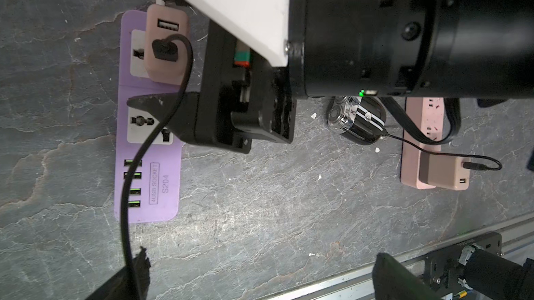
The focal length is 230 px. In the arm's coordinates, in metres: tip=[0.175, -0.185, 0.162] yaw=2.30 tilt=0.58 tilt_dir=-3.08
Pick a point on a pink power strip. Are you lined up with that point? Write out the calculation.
Pink power strip: pixel (425, 109)
Where the gripper would land: (205, 189)
Offset right in the picture ≈ 0.285 m
Offset up in the picture ≈ 0.085 m
Picture right, in the arm's axes = (cos(yaw), sin(yaw)) = (cos(2.30), sin(2.30)) = (-0.666, 0.746)
Picture up, in the arm's axes = (-sin(yaw), cos(yaw)) = (-0.746, -0.666)
Move = offset right × picture right + offset up × picture up = 0.285 × (-0.666, 0.746) + 0.085 × (-0.746, -0.666) = (-0.253, 0.156) m
New position = tip + move = (0.175, -0.185) + (-0.253, 0.156) = (-0.078, -0.029) m
Distance to move = √((-0.253)² + 0.156²) = 0.297 m
Lined up (within 0.02 m)? 0.297 ≥ 0.02, so no
